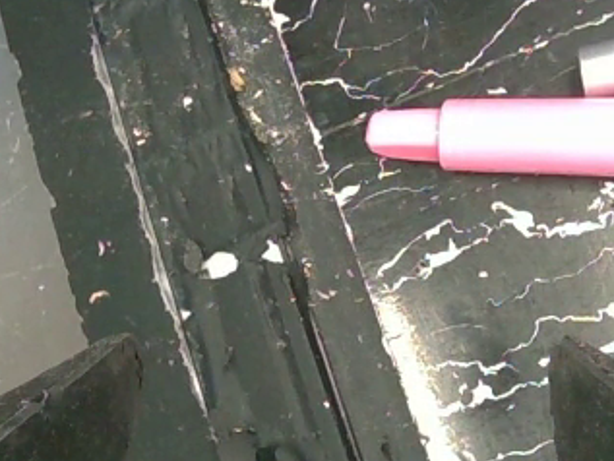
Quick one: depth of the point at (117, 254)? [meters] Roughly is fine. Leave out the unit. 0.41
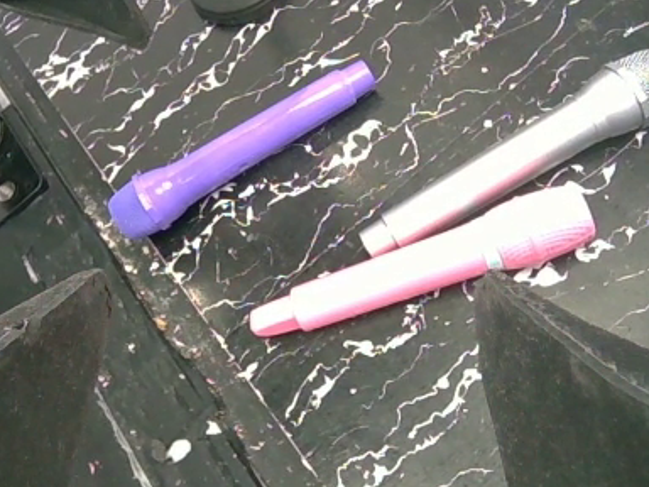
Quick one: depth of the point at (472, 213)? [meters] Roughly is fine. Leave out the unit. 0.46
